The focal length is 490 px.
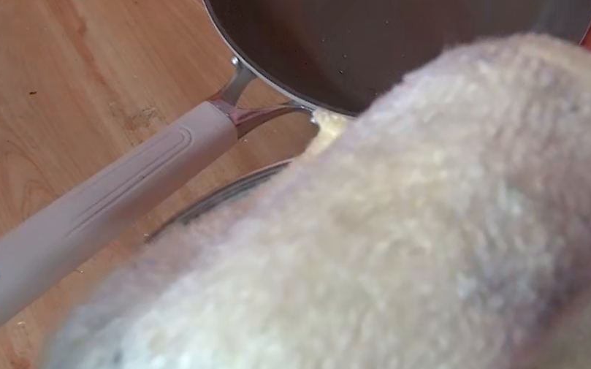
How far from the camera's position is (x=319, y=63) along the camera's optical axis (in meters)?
0.399

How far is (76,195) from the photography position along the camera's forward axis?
0.289 m

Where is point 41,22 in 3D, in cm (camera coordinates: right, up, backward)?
(-22.1, 13.6, -50.5)

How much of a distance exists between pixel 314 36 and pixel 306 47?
0.63 inches

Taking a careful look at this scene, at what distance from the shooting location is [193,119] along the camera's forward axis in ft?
1.040

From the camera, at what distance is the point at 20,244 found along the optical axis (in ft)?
0.897

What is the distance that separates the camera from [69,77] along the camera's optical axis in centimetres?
47.4

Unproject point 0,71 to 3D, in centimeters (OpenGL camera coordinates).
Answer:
(-24.3, 8.9, -48.4)

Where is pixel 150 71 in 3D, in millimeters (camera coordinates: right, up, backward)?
(-119, 91, -466)

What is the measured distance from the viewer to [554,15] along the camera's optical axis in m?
0.348

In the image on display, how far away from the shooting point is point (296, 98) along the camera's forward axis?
326 millimetres

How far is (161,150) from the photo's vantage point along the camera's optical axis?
0.306 metres

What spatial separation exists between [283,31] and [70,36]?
20.6 centimetres

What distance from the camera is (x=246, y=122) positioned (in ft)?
1.077
